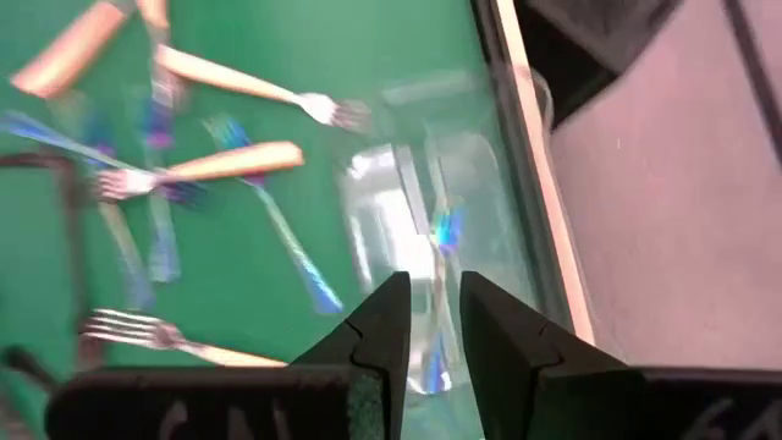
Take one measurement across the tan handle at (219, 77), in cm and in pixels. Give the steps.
True size ≈ 14.5 cm
Endpoints: (156, 55), (295, 103)
Apparent size = √((295 - 156)² + (103 - 55)²) = 147 px
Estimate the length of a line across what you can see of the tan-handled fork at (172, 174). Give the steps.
True size ≈ 19.0 cm
Endpoints: (98, 187), (300, 152)
Apparent size = √((300 - 98)² + (187 - 152)²) = 205 px
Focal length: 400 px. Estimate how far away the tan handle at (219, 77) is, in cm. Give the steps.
Distance from the camera = focal length × true size / apparent size = 400 × 14.5 / 147 = 39.5 cm
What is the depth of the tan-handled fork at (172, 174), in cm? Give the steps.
Distance from the camera = focal length × true size / apparent size = 400 × 19.0 / 205 = 37.1 cm
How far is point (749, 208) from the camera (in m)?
1.331
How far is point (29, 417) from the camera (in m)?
0.335
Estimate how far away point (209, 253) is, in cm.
36.4
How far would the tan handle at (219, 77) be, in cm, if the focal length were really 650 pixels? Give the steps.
Distance from the camera = focal length × true size / apparent size = 650 × 14.5 / 147 = 64.1 cm
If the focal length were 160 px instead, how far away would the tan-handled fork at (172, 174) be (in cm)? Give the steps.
Distance from the camera = focal length × true size / apparent size = 160 × 19.0 / 205 = 14.8 cm
